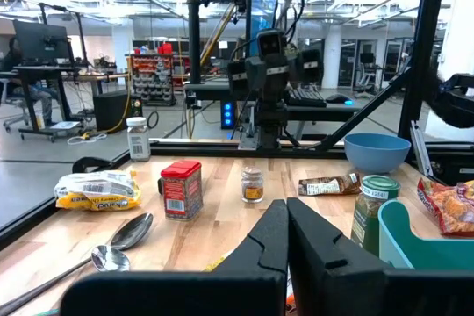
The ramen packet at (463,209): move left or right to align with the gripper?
left
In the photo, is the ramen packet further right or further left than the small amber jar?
right
